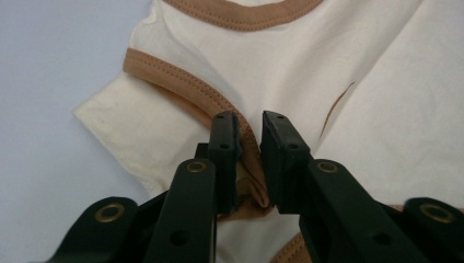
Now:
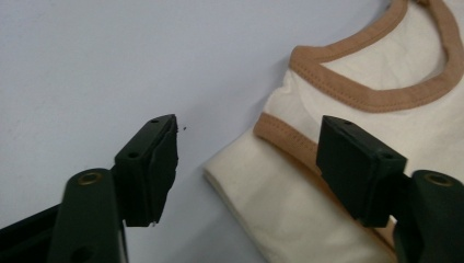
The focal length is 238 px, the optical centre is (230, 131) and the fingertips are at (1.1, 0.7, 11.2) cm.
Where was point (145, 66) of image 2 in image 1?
out of view
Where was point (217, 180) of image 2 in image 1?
[87, 122]
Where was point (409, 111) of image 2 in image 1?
[287, 25]
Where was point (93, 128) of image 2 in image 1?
out of view
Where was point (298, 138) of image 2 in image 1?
[163, 68]
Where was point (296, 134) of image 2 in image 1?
[161, 64]
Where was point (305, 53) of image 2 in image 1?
out of view
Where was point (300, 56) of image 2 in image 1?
out of view
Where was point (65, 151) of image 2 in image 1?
out of view
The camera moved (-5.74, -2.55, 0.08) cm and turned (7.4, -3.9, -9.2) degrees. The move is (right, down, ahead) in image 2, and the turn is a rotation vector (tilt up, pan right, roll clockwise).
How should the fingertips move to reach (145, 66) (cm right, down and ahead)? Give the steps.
Match in image 1: out of view, so can't triangulate
Depth ~ 15.1 cm
Right of the camera = (x - centre x) * depth / focal length = (145 - 230) * 15.1 / 238 = -5.4 cm
Down from the camera = (y - centre y) * depth / focal length = (66 - 131) * 15.1 / 238 = -4.1 cm
From the fingertips = (right, down, depth) - fingertips = (-5.4, -4.1, 15.1) - (1.1, 0.7, 11.2) = (-6.5, -4.8, 3.9) cm
Is that point where the fingertips would close? no
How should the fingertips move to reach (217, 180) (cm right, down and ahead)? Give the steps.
Match in image 1: (87, 122)
Lens distortion: small
With the camera's turn undone = (87, 122) rotated by (-7.4, 3.9, 9.2) degrees = (109, 132)
Shift in x = 109 - 217 = -108 px
Pixels from centre = 109 - 230 = -121 px
Depth = (focal length * move right - pixels from centre * move ahead) / shift = (238 * (-5.74) - (-121) * 0.08) / (-108) = (-1366.12 - (-9.68)) / (-108) = -1356.44 / (-108) = 12.6 cm
Right of the camera = (x - centre x) * depth / focal length = (217 - 230) * 12.6 / 238 = -0.7 cm
Down from the camera = (y - centre y) * depth / focal length = (180 - 131) * 12.6 / 238 = 2.6 cm
From the fingertips = (right, down, depth) - fingertips = (-0.7, 2.6, 12.6) - (1.1, 0.7, 11.2) = (-1.8, 1.9, 1.4) cm
Is that point where the fingertips would close? no
